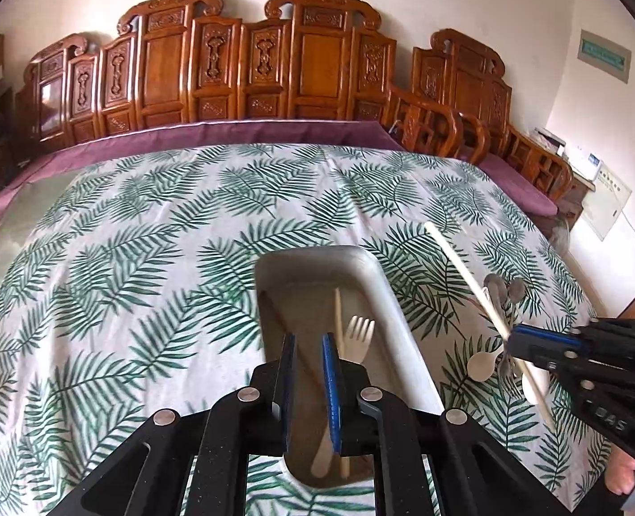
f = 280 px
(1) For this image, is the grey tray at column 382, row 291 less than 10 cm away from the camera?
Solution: No
